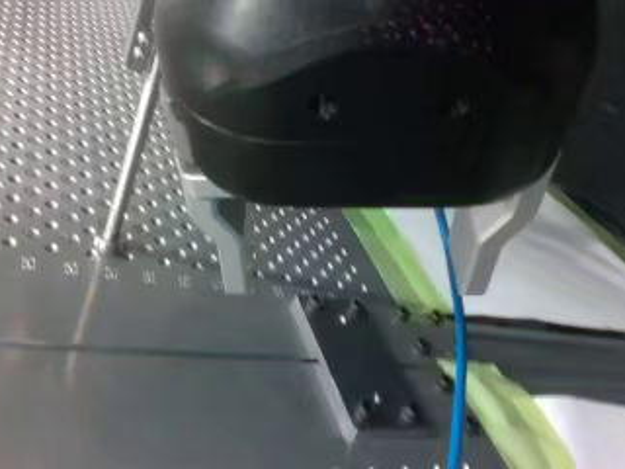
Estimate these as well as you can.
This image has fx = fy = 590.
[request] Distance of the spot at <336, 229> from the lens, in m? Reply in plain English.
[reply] The distance from the camera to the spot at <336, 229> is 0.46 m.
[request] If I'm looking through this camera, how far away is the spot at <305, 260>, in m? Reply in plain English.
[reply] The range from the camera to the spot at <305, 260> is 0.41 m.
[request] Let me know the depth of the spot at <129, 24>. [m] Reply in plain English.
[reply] The spot at <129, 24> sits 0.65 m from the camera.
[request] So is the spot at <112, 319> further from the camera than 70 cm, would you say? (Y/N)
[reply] N
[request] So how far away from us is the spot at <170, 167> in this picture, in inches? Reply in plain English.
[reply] Seen from the camera, the spot at <170, 167> lies at a depth of 17 in.
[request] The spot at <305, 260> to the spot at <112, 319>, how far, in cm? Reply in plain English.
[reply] Going straight from the spot at <305, 260> to the spot at <112, 319> covers 15 cm.
